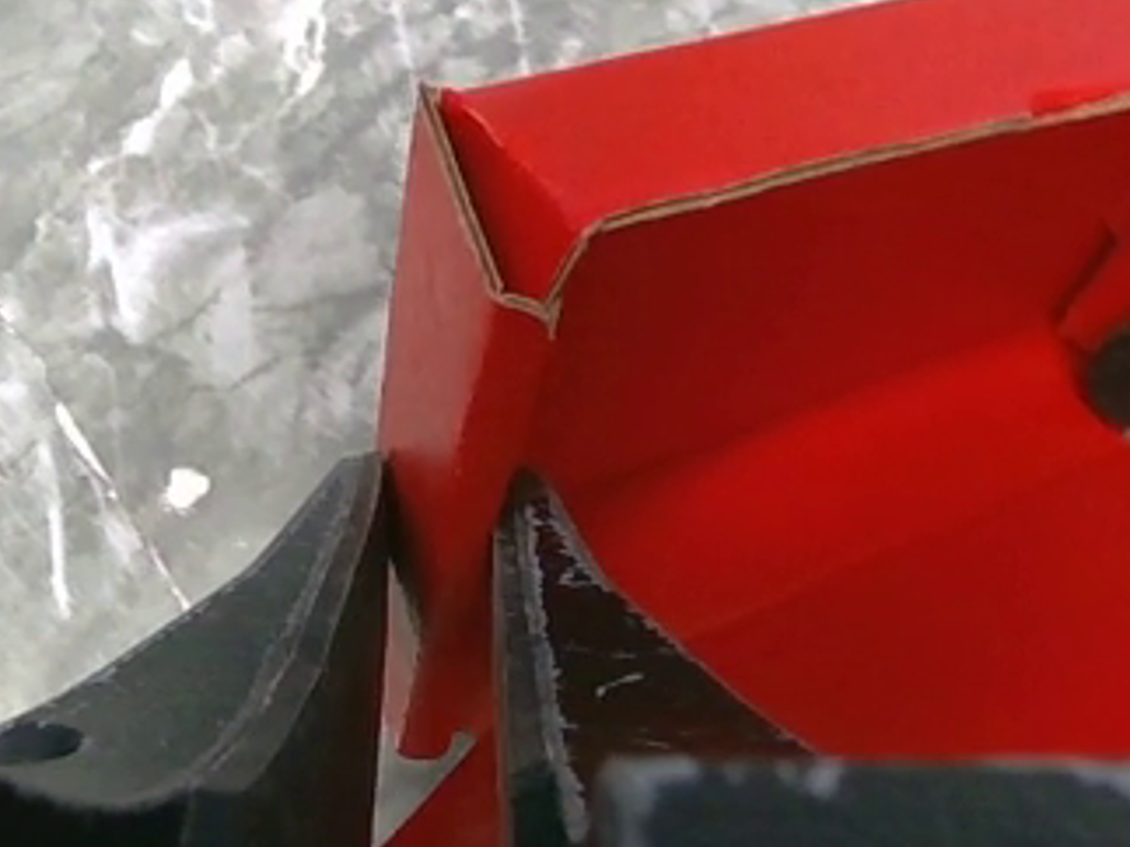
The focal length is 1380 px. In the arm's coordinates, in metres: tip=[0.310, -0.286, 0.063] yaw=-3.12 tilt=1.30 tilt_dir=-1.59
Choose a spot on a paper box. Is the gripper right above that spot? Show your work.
Paper box: at (774, 288)
Going straight down, the gripper lands at: (448, 496)
Error right in the image ≈ 0.038 m
Error up in the image ≈ 0.026 m
Image right, in the arm's axes = (cos(yaw), sin(yaw)) = (cos(-3.12), sin(-3.12)) = (-1.000, -0.022)
Image up, in the arm's axes = (-sin(yaw), cos(yaw)) = (0.022, -1.000)
Move = error right × image right + error up × image up = 0.038 × (-1.000, -0.022) + 0.026 × (0.022, -1.000) = (-0.037, -0.027) m
Target = tip + move = (0.310, -0.286) + (-0.037, -0.027) = (0.273, -0.313) m
Length of the move = √((-0.037)² + (-0.027)²) = 0.046 m
Lined up (within 0.02 m)? 0.046 ≥ 0.02, so no
